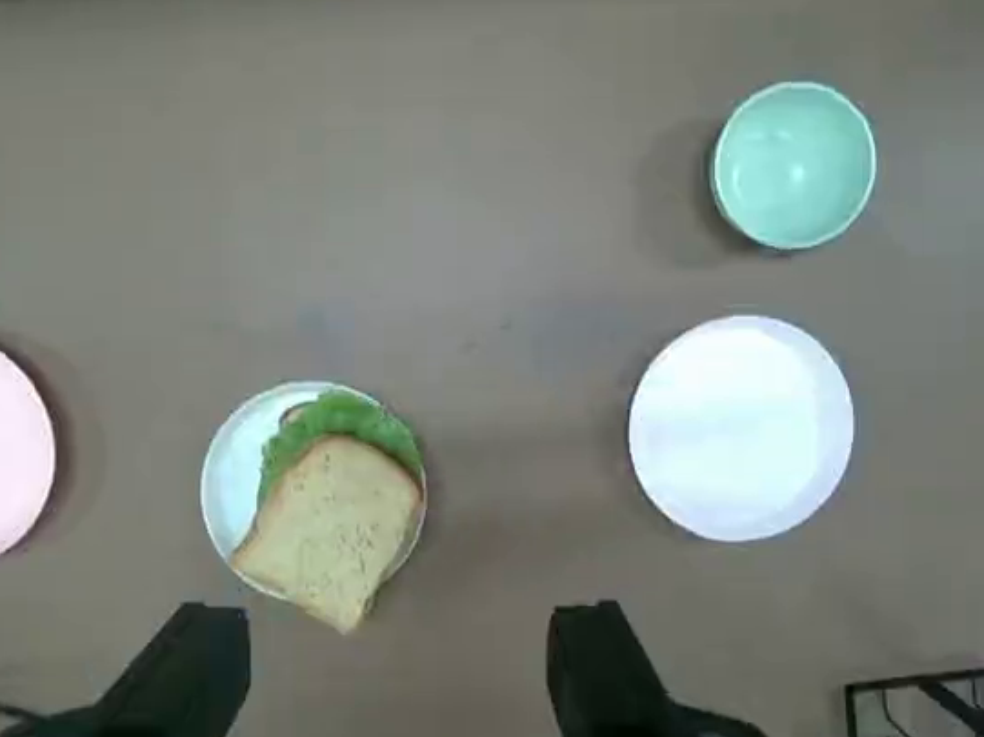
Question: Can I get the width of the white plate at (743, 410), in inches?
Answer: About 7.3 inches.

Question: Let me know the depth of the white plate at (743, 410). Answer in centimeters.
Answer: It's about 58.4 centimeters away.

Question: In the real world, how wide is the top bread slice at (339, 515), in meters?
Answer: Something like 0.108 meters.

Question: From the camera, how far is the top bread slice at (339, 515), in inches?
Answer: Roughly 20.9 inches from the viewpoint.

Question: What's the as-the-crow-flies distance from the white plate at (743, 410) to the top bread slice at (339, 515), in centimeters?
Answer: My estimate is 34.1 centimeters.

